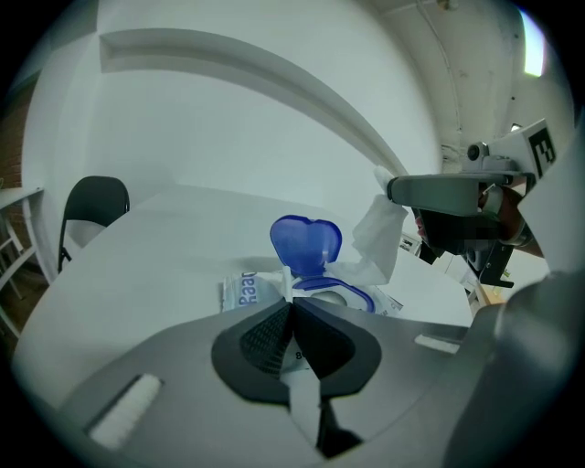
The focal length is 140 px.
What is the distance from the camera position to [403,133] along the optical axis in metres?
0.997

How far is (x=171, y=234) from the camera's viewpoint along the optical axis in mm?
191

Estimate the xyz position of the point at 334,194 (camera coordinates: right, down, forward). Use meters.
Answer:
(0.337, -0.295, 1.060)

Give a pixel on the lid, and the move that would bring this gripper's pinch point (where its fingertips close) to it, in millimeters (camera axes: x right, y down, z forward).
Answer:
[306, 242], offset (9, -39, 52)

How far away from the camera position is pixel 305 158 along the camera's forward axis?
817mm

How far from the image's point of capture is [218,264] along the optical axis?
17.1cm

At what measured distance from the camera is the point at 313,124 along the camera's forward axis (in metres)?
0.734

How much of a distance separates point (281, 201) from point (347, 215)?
29.72 inches

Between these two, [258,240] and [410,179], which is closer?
[410,179]

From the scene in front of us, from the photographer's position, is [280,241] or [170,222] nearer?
[280,241]

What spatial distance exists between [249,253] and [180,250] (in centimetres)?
10.7

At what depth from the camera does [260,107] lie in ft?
1.850

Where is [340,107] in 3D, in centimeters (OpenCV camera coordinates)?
(31.1, -79.5, 68.1)

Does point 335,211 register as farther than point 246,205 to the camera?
Yes

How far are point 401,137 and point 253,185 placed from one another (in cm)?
150.2

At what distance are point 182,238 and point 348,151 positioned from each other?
1164 mm

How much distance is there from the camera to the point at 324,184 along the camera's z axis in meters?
0.975

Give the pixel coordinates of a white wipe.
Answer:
[379, 239]

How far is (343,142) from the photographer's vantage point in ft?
2.906
